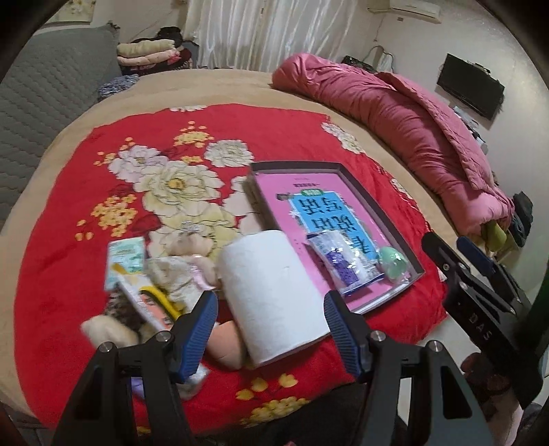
Could you tell me how far apart the flat yellow-marked packet at (154, 302) and the peach soft ball at (225, 347) really are?
A. 0.079 m
B. 0.117 m

A.

Give me the depth of the mint tissue pack at (125, 261).
A. 0.211 m
B. 0.348 m
C. 0.128 m

A.

I want the one farther from the camera, the red floral blanket at (281, 134) or the beige plush toy at (185, 247).
A. the beige plush toy
B. the red floral blanket

B.

When you look at this photo, can you tell me which of the two, the spot at (418, 150) or the spot at (383, 329), is positioned farther away from the camera that took it?
A. the spot at (383, 329)
B. the spot at (418, 150)

B.

The peach soft ball at (225, 347) is how far from the camera?
A. 0.181 m
B. 0.098 m

A.

i need the depth for the white toilet roll at (275, 281)
A. 1.023 m
B. 0.583 m
C. 0.332 m
D. 0.189 m

D.

Find out if the flat yellow-marked packet at (154, 302) is farther than 0.3 m from the camera
A. No
B. Yes

A.

